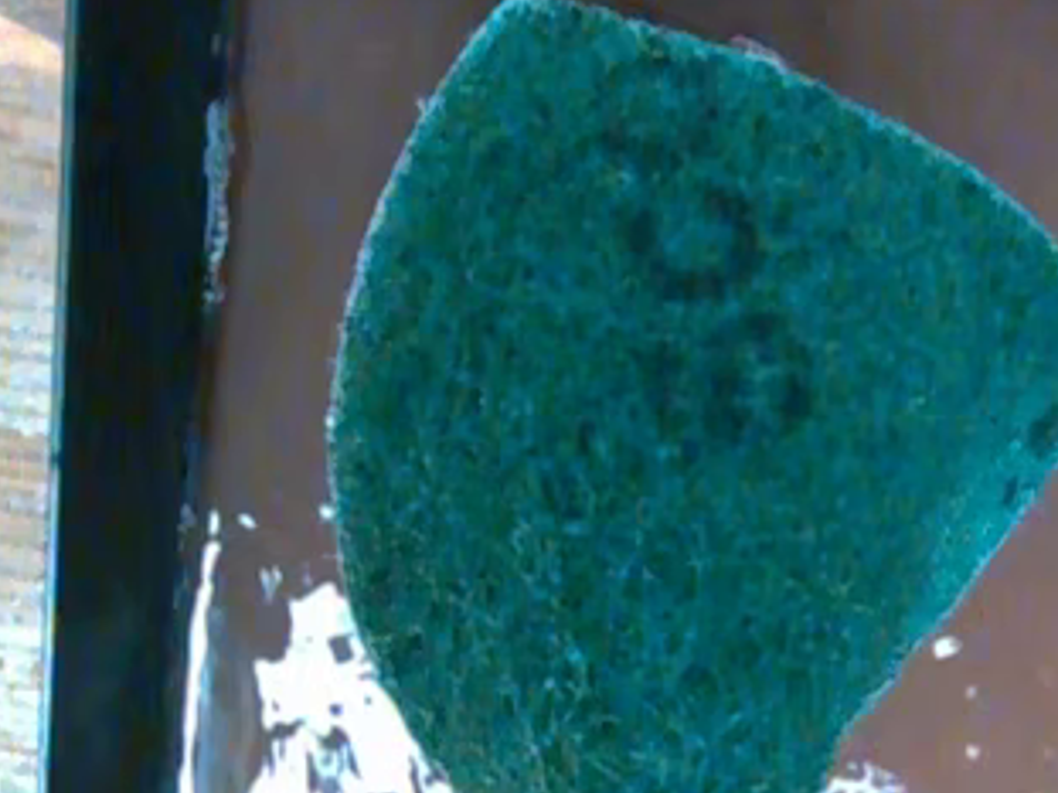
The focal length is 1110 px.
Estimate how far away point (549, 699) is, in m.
0.08
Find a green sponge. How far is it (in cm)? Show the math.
Pixel: (736, 359)
Edge pixels: (462, 790), (878, 119)
Span in the image = sqrt((878 - 462)^2 + (790 - 119)^2) = 789 px
Actual span: about 6.0 cm
Distance = focal length * actual span / span in the image = 1110 * 6.0 / 789 = 8.4 cm
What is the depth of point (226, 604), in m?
0.17
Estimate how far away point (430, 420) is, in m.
0.09
